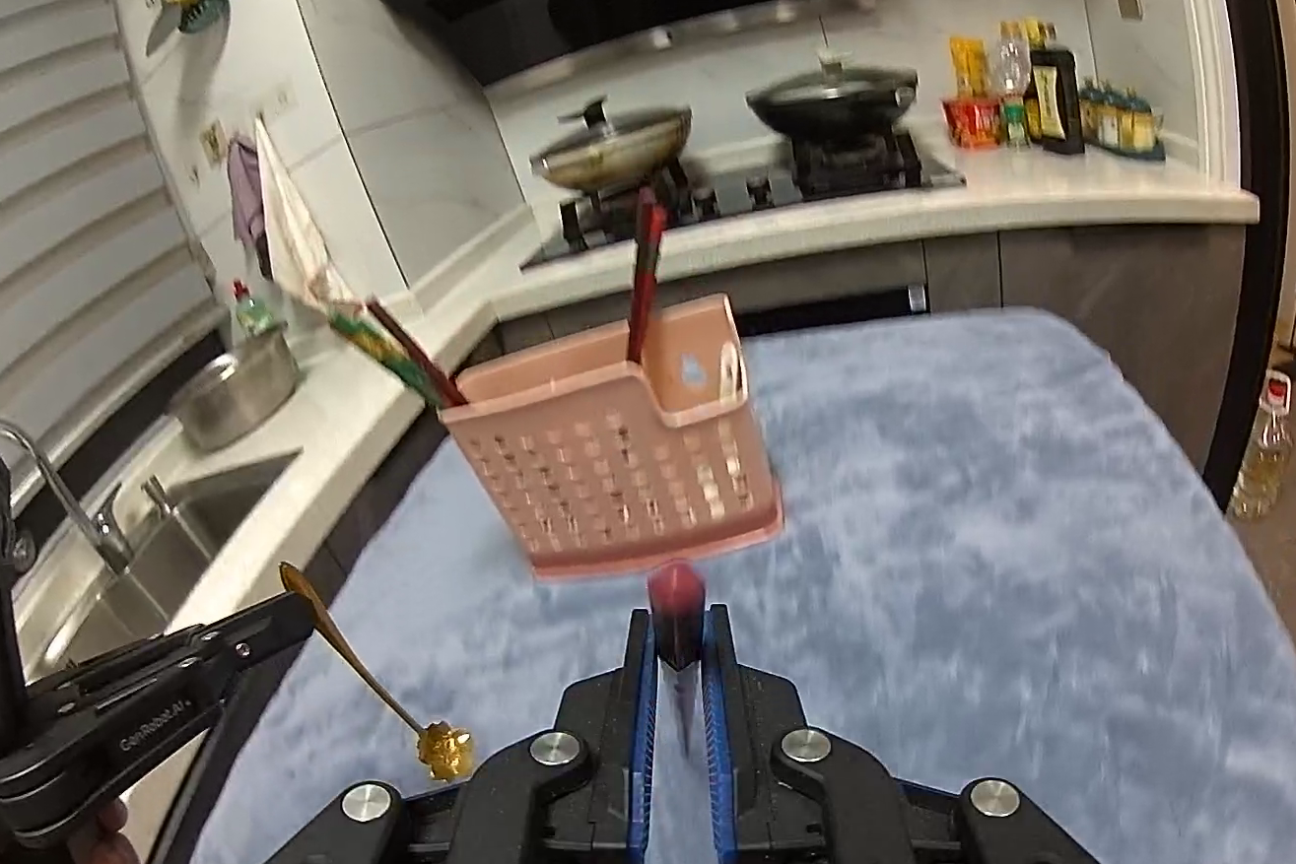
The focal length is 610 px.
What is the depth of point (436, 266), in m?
1.009
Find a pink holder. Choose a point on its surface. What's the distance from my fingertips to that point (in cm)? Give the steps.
Where the fingertips would meet: pixel (685, 647), depth ≈ 12.9 cm
Pink holder: pixel (608, 463), depth ≈ 36.3 cm
Ahead = object depth - fingertip depth = 36.3 - 12.9 = 23.4 cm
Right of the fingertips ≈ -4.4 cm
Down from the fingertips ≈ -4.6 cm
Distance = √(ahead² + right² + down²) = √(23.4² + (-4.4)² + (-4.6)²) = 24.3 cm
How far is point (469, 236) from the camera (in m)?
1.128
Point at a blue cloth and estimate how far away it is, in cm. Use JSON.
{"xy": [1002, 579], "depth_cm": 30.4}
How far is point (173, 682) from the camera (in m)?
0.107
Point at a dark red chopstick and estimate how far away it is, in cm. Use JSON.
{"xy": [636, 339], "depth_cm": 36.2}
